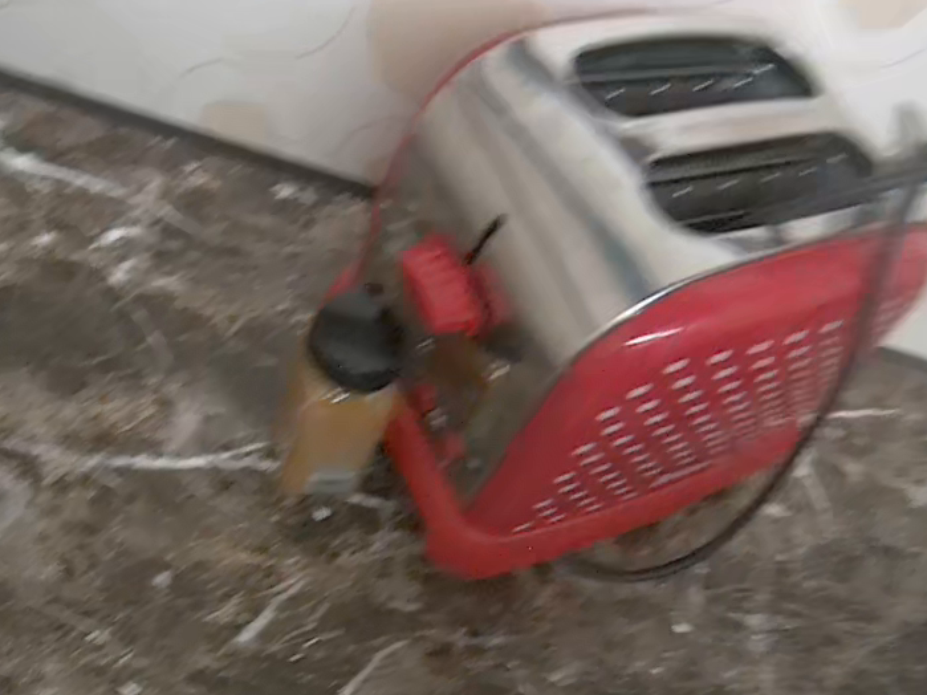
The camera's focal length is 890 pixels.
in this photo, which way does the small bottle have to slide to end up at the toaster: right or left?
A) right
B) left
A
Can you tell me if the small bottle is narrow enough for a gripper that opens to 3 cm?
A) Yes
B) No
B
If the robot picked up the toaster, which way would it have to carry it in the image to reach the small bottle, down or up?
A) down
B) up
A
